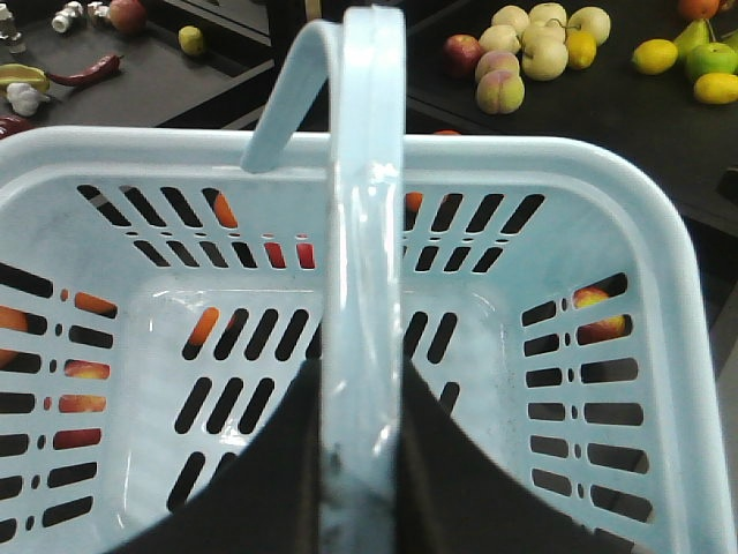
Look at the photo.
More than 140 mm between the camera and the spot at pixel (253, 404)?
yep
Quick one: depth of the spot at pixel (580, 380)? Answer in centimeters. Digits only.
25.6
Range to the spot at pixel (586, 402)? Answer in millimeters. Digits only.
248
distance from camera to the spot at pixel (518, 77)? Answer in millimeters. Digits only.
983
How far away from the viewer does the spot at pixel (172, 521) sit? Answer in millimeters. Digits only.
67
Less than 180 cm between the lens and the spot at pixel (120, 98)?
yep
